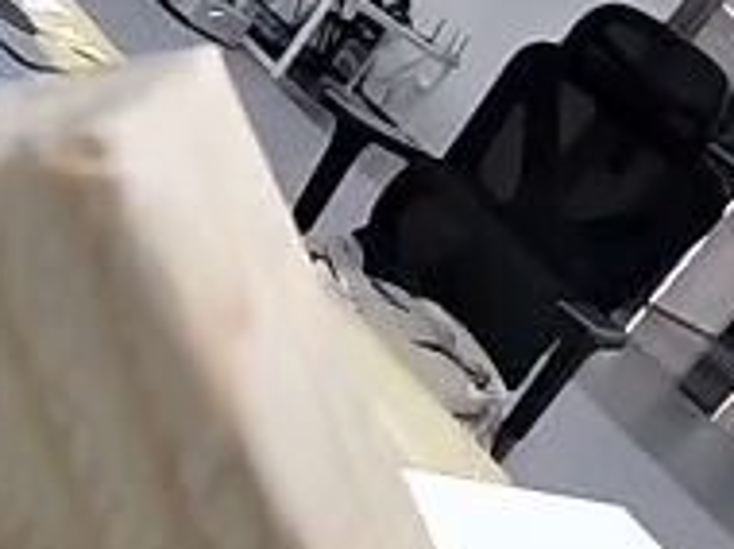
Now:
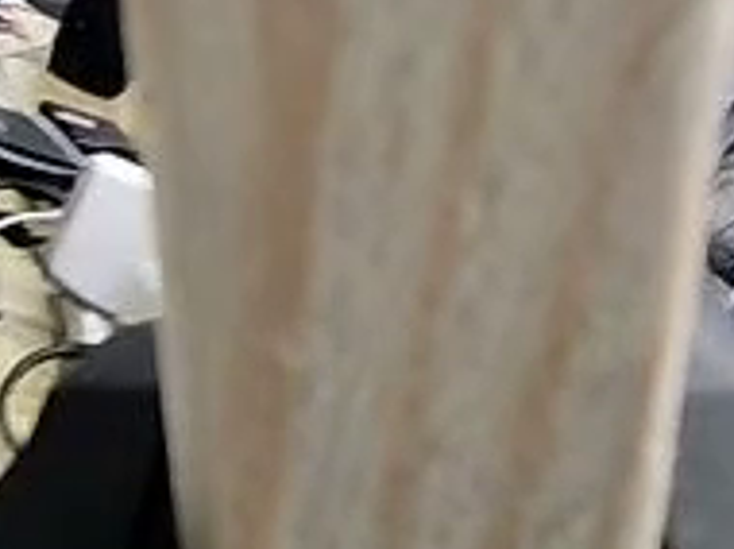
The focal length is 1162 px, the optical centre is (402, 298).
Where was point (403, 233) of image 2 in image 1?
moved
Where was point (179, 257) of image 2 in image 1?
moved
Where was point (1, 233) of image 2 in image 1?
out of view
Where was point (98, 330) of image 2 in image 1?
out of view
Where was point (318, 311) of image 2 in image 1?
moved
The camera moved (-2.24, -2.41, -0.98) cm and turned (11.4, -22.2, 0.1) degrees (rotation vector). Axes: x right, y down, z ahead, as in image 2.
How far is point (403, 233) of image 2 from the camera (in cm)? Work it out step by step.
Match in image 1: it moved, so can't triangulate
Depth: about 5.5 cm
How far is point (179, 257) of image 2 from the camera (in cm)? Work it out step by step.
Match in image 1: it moved, so can't triangulate
Depth: about 5.6 cm
